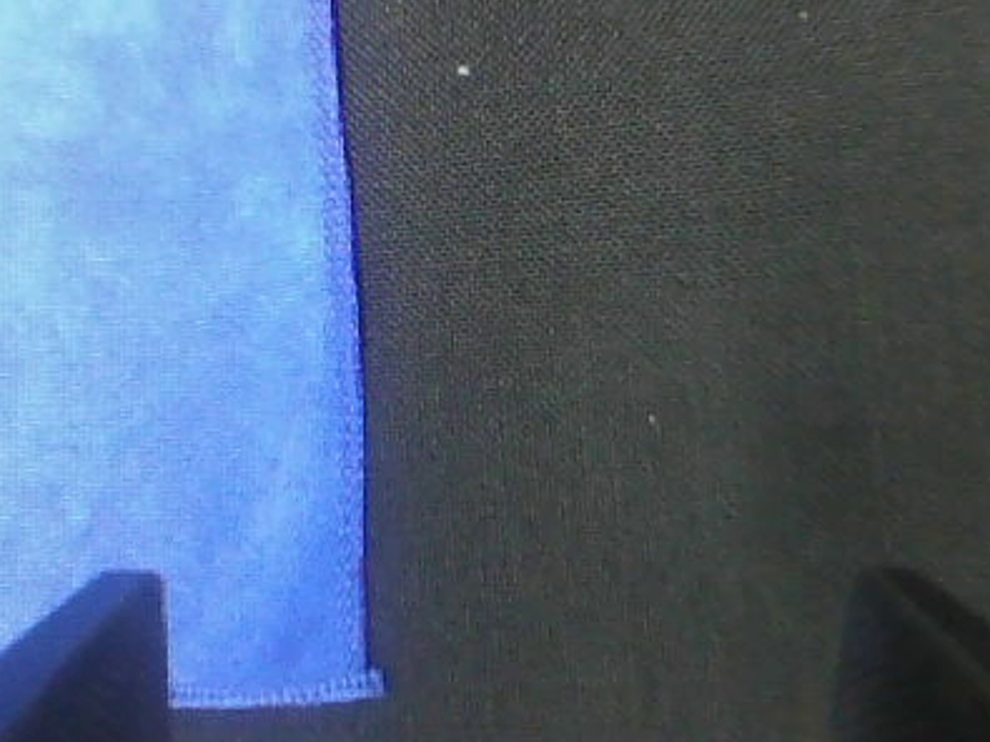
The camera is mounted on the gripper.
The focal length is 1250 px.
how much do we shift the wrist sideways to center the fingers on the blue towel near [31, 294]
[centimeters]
11.5 left
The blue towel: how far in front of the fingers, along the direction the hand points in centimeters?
20.3
